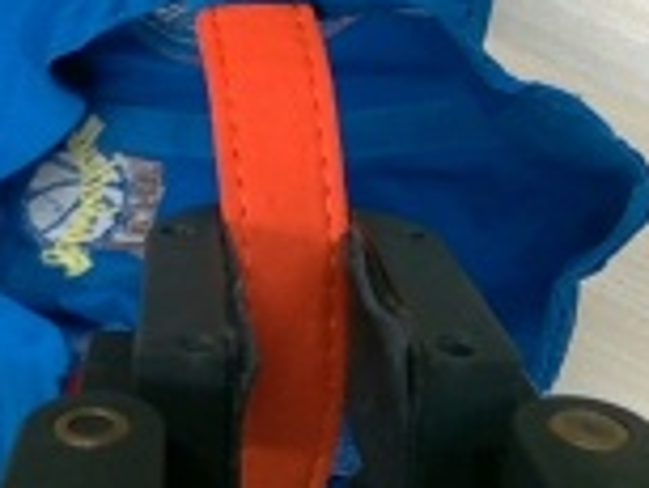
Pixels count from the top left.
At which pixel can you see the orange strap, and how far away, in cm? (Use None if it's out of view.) 277,163, 11 centimetres
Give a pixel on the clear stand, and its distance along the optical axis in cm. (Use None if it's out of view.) None
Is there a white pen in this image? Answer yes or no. No.
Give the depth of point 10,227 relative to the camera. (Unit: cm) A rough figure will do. 28
